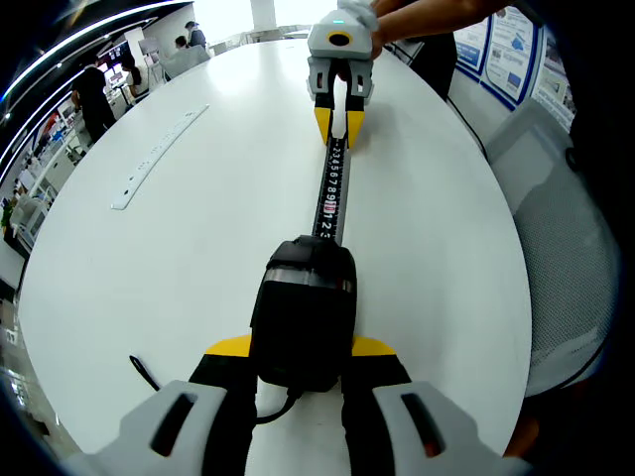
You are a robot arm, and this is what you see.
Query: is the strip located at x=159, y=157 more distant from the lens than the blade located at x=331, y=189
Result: yes
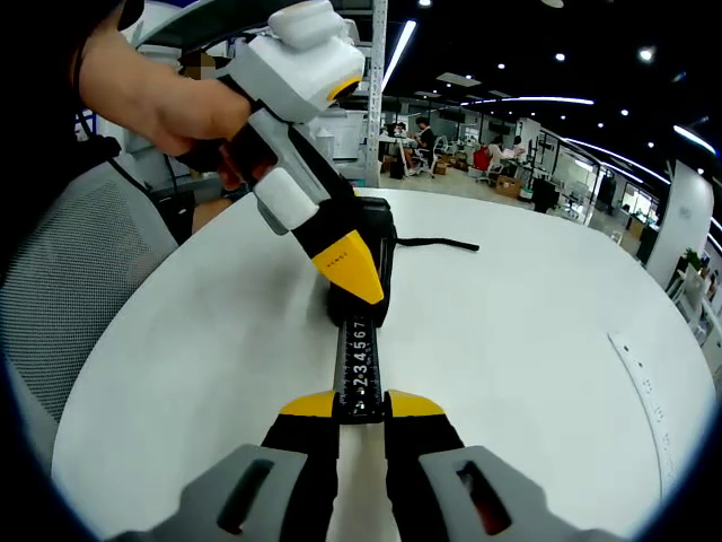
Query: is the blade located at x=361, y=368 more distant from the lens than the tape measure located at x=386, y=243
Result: no
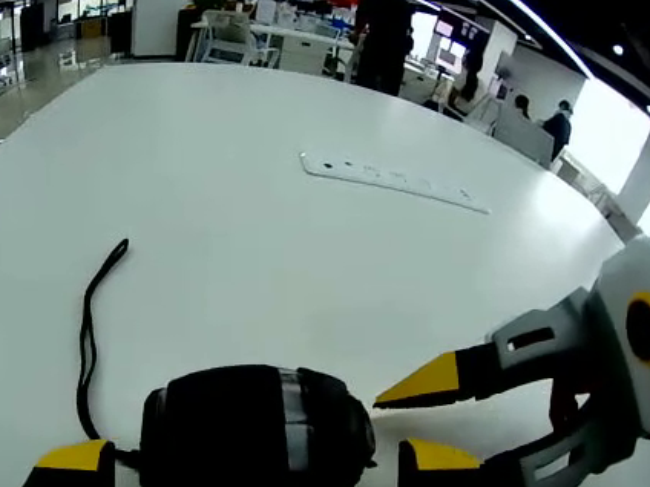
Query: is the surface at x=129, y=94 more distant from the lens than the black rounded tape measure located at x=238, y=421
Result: yes
